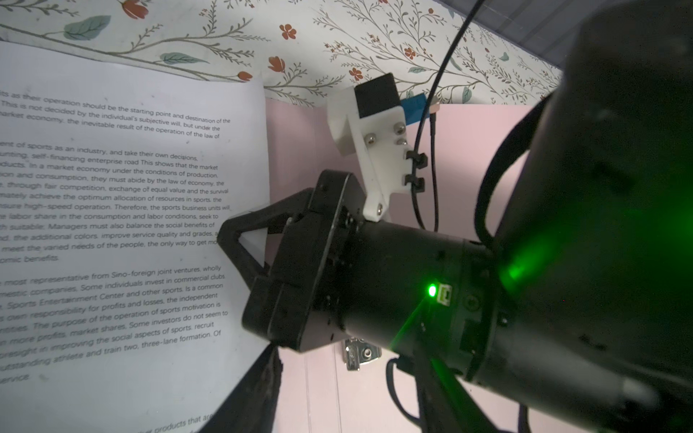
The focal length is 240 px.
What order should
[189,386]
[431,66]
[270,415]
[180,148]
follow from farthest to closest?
[431,66] > [180,148] > [189,386] > [270,415]

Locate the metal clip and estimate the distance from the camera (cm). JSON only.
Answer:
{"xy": [360, 352], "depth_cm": 18.1}

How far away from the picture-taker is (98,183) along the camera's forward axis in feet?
0.49

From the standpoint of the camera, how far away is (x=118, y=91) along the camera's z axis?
167mm

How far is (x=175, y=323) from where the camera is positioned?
149 mm

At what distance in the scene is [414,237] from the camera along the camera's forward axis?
10.9cm

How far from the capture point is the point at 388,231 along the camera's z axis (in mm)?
114

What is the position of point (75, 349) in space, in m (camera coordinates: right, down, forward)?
(-0.146, 0.067, 0.130)

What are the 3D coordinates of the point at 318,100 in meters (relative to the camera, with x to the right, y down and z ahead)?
(-0.026, -0.102, 0.229)

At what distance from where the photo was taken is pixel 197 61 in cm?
19.3

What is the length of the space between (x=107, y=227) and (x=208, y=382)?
0.11 meters

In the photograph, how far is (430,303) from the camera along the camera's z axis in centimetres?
9.4

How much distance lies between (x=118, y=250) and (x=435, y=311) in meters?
0.18

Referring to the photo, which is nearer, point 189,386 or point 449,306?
point 449,306

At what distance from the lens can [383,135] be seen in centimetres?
14.5

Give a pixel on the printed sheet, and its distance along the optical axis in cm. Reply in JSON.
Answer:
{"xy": [132, 225], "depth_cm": 15.2}

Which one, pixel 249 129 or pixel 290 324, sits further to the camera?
pixel 249 129

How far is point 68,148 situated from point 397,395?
271 mm

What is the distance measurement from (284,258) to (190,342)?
0.11 meters
